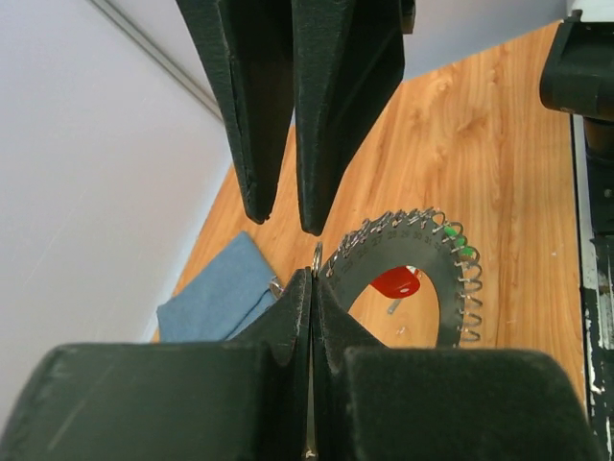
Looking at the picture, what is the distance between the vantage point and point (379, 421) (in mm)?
31

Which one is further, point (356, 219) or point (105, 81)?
point (105, 81)

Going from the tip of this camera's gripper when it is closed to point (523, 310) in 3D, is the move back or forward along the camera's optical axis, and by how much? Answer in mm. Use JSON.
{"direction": "forward", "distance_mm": 205}

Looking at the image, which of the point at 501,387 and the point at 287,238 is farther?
the point at 287,238

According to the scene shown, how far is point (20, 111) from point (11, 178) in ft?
0.39

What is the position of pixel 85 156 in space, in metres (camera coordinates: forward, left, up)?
(0.708, 0.434, 0.149)

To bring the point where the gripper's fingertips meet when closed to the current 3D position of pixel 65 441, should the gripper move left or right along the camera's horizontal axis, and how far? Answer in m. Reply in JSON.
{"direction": "left", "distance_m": 0.019}

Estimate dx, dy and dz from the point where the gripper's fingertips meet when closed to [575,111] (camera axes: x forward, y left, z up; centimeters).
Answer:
(16.3, -22.2, 12.1)

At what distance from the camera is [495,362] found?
3.4cm

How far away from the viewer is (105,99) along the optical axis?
2.444ft

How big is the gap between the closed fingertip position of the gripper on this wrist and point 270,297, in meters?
0.42

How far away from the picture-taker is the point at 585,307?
0.33 meters

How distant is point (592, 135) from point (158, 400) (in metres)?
0.44

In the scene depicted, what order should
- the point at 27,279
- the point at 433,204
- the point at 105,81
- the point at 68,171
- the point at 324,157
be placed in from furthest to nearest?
the point at 105,81
the point at 68,171
the point at 27,279
the point at 433,204
the point at 324,157

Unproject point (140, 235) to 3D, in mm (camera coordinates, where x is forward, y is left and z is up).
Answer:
(773, 357, -4)

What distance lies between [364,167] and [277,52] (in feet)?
1.57

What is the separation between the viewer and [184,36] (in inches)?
30.83

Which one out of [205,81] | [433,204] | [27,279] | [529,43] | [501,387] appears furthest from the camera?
[205,81]

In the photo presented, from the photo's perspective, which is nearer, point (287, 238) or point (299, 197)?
point (299, 197)

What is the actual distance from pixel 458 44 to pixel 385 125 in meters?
0.20

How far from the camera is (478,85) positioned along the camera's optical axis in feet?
1.79

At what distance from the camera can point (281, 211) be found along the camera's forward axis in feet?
2.26

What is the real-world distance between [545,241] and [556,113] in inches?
6.86

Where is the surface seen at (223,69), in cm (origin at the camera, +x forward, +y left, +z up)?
(11.8, 2.9, 5.2)

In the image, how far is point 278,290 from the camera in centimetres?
56.9

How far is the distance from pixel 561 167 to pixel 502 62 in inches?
8.78

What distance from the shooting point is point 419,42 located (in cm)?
65.7
